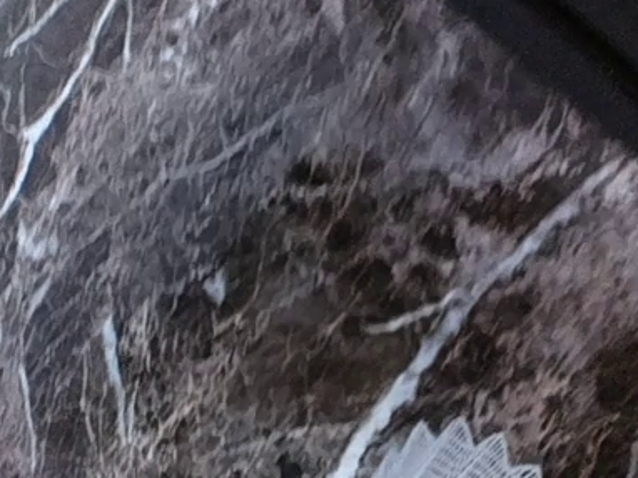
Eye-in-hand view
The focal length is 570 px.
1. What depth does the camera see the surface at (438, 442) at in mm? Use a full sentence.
The distance from the camera to the surface at (438, 442) comes out to 134 millimeters.
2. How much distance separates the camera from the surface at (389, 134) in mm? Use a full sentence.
The distance from the camera to the surface at (389, 134) is 143 millimeters.
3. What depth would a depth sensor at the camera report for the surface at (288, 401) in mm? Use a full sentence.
In this image, the depth of the surface at (288, 401) is roughly 150 millimeters.
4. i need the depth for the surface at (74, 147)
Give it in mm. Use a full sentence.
Looking through the camera, the surface at (74, 147) is about 188 millimeters away.
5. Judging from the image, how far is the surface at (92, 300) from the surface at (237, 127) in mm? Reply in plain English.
Straight-line distance, the surface at (92, 300) to the surface at (237, 127): 76 millimeters.
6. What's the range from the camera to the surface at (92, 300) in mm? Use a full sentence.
The scene depth at the surface at (92, 300) is 181 millimeters.
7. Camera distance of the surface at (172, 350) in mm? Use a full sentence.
By my estimate, the surface at (172, 350) is 166 millimeters from the camera.
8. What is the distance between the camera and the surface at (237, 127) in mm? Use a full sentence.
The surface at (237, 127) appears at a camera distance of 161 millimeters.
